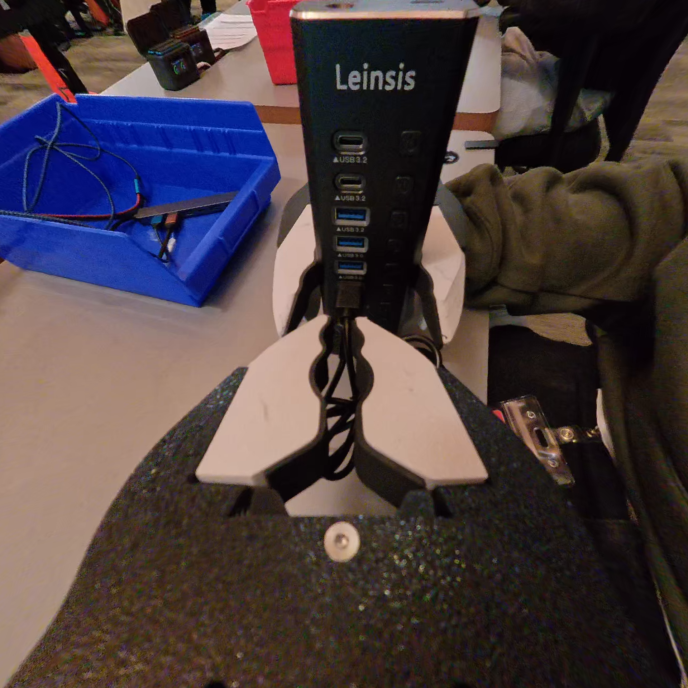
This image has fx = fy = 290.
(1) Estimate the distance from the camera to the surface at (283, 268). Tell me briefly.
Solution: Its depth is about 152mm.
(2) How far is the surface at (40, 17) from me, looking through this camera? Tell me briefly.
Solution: Roughly 1282mm from the viewpoint.
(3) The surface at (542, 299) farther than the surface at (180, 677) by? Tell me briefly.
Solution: It's 223mm deeper.
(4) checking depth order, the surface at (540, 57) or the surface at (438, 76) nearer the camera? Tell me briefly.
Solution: It looks like the surface at (438, 76) is nearer.
